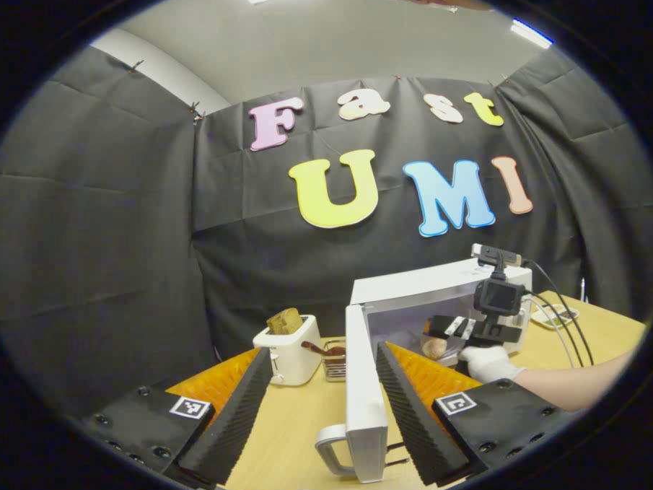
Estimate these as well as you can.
<question>Find the depth of the small basket located at (333, 364). Tell me briefly.</question>
<answer>Estimated at 20.6 inches.</answer>
<question>Not the pixel distance, the real one: how far is the white microwave located at (436, 281) from the small basket located at (333, 364)? Tell me briefly.</question>
<answer>Close to 13.7 inches.</answer>
<question>Compute the depth of the bread slice located at (284, 320) in camera coordinates. Answer in a sentence.</question>
<answer>Its depth is about 23.3 inches.</answer>
<question>How far back from the lens is the point at (213, 342)? Tell me briefly.</question>
<answer>Maybe 34.9 inches.</answer>
<question>What distance is the white toaster located at (291, 351) from the camera at? Tell me briefly.</question>
<answer>Around 19.7 inches.</answer>
<question>Work out how far the white microwave located at (436, 281) is from the camera's viewpoint. Answer in a sentence.</question>
<answer>The white microwave located at (436, 281) sits about 19.7 inches away.</answer>
